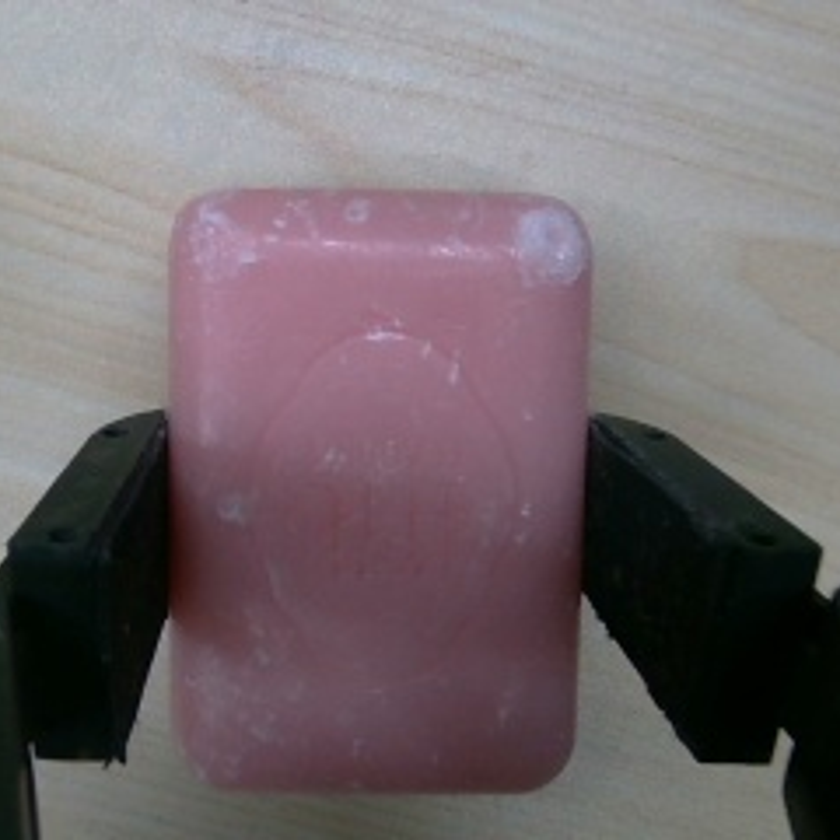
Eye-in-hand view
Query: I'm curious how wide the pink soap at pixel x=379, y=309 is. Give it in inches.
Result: 1.8 inches
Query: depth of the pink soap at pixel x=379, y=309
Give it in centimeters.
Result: 7.9 centimeters
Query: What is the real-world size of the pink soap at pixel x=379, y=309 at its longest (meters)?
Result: 0.065 meters
